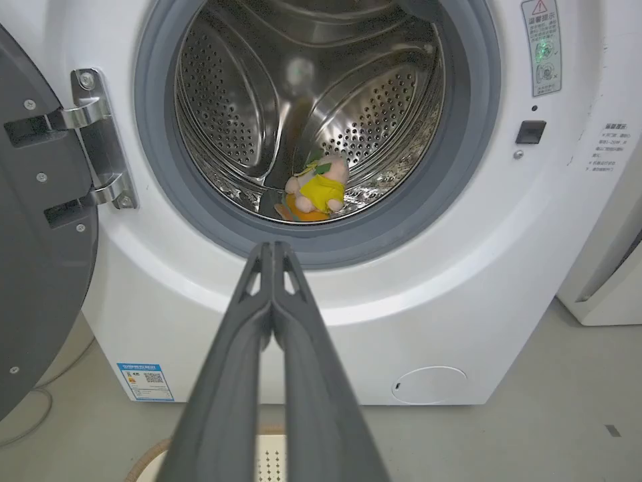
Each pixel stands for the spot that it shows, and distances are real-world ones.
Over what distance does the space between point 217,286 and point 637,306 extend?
33.43 inches

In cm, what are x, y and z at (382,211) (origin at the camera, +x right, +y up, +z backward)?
(7.5, 3.7, -42.7)

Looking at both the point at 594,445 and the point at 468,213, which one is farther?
the point at 594,445

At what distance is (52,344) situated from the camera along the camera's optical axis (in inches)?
11.84

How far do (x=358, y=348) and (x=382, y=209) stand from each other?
0.198 metres

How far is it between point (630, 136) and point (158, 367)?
633mm

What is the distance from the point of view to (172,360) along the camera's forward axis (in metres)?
0.472

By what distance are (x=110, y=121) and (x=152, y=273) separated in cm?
17.9

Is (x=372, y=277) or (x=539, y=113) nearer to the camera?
(x=539, y=113)

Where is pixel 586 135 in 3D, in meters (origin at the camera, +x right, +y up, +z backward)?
(0.241, 0.096, -0.318)

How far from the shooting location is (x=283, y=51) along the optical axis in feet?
1.994

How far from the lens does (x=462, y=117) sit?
32.9cm

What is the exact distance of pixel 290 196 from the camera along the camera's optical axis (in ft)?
2.037

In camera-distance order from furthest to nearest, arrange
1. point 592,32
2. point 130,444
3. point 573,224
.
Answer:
point 130,444 > point 573,224 > point 592,32

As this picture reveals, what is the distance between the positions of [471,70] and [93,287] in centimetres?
47.5

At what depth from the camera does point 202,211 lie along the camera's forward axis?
356 mm

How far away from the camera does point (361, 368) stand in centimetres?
50.4

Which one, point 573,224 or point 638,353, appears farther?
point 638,353

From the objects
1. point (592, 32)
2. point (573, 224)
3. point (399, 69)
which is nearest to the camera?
point (592, 32)

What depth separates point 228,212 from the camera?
43.0 centimetres

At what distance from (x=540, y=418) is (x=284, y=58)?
0.796 meters

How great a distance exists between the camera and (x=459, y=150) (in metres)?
0.339

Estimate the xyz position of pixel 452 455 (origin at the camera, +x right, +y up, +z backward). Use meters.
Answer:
(0.206, -0.340, -0.544)
